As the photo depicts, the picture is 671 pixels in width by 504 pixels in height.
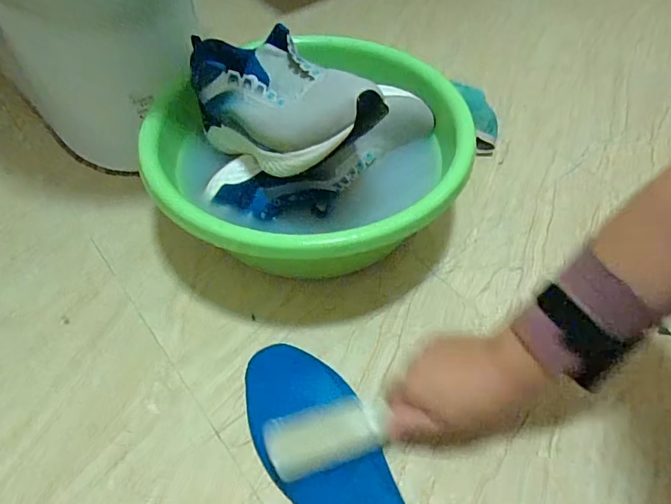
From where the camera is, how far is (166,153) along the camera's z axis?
50.4 cm

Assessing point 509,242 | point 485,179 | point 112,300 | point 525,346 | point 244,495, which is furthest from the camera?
point 485,179

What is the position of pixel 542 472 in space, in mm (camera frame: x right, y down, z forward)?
(190, 202, 437)

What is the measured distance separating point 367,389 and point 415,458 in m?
0.08

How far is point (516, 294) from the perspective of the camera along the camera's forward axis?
547mm

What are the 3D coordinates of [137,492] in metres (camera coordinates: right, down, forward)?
(-0.177, 0.215, 0.425)

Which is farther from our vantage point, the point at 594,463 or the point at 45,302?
the point at 45,302

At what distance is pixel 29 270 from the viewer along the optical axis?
0.57 metres

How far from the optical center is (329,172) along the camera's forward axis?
0.53m

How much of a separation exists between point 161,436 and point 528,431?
1.157ft

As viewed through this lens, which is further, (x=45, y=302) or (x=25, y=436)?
(x=45, y=302)

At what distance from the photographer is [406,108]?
0.57 m

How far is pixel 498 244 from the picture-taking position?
23.65 inches

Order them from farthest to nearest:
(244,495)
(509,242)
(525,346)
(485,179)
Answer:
(485,179) → (509,242) → (244,495) → (525,346)

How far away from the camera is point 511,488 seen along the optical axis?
1.409 feet

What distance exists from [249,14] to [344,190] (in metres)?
0.86

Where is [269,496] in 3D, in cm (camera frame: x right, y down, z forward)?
(-5.9, 21.8, 42.4)

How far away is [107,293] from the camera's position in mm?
550

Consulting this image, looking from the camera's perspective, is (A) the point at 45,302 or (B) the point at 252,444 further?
(A) the point at 45,302

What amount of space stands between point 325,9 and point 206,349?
897mm

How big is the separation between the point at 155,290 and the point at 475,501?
0.40 metres

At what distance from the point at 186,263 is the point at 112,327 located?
0.351 ft

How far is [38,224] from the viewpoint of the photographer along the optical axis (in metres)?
0.61
